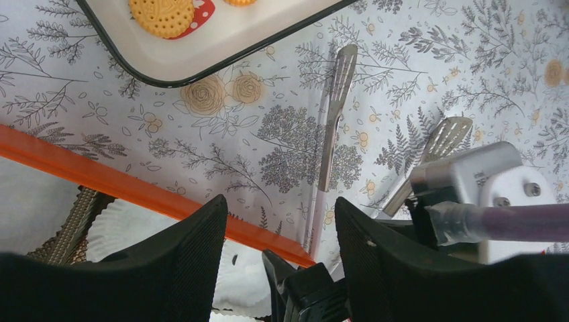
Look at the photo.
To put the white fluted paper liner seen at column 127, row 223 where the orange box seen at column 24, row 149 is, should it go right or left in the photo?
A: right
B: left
B
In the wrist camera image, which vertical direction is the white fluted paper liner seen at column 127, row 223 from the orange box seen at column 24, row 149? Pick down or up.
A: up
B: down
B
